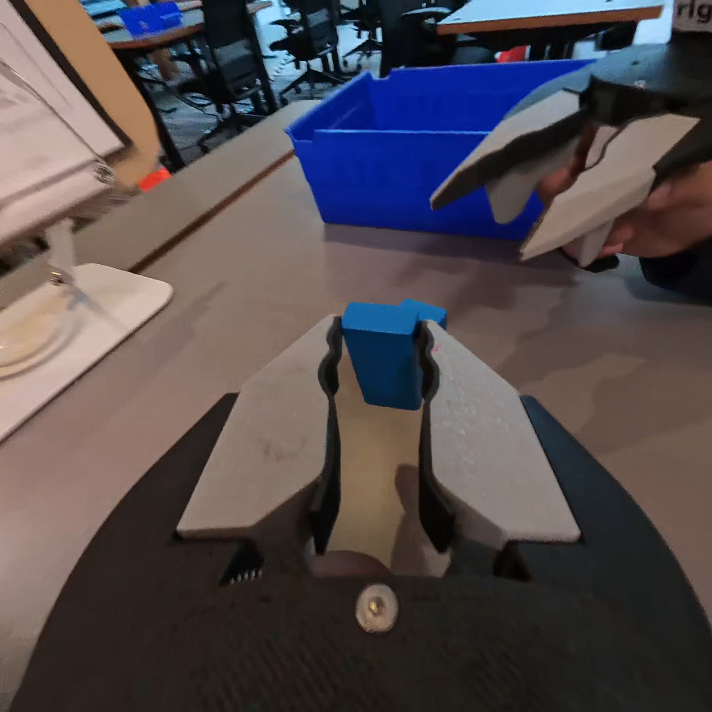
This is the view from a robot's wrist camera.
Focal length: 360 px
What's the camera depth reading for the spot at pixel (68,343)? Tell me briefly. The spot at pixel (68,343) sits 13.8 inches from the camera.
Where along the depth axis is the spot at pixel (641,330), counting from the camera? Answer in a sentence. The distance between the lens and the spot at pixel (641,330) is 10.1 inches.
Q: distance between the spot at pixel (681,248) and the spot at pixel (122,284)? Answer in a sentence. The distance separating the spot at pixel (681,248) and the spot at pixel (122,284) is roughly 19.7 inches.
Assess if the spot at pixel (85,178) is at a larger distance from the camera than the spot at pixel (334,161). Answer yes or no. No
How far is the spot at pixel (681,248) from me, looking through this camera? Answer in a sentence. The camera depth at the spot at pixel (681,248) is 9.2 inches.
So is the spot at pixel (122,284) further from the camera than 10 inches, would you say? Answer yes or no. Yes
